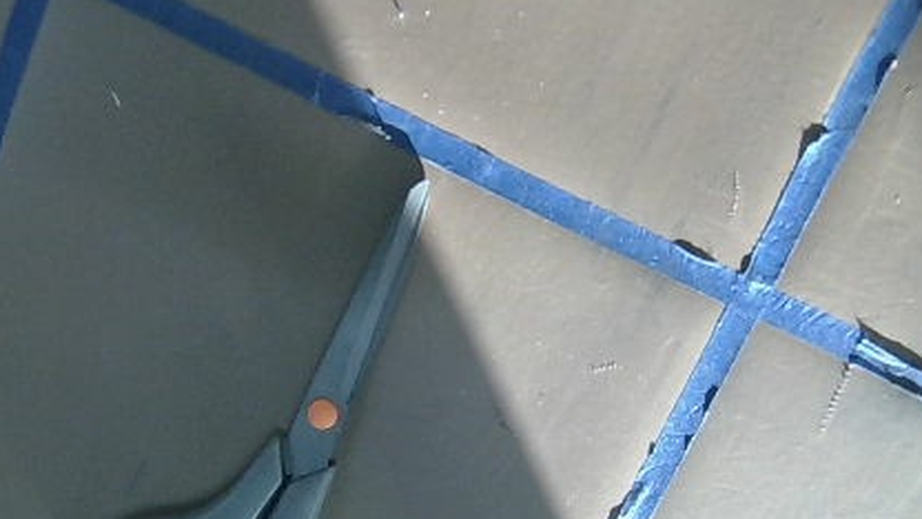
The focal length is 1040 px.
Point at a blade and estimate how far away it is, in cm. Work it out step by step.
Pixel: (375, 298)
Opposite edges: (298, 475), (420, 182)
Apparent size = √((420 - 298)² + (475 - 182)²) = 317 px
Physical size ≈ 10.3 cm
Distance = focal length · physical size / apparent size = 1040 · 10.3 / 317 = 33.8 cm
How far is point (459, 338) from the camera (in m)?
0.331
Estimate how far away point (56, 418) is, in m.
0.354
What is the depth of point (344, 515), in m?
0.350
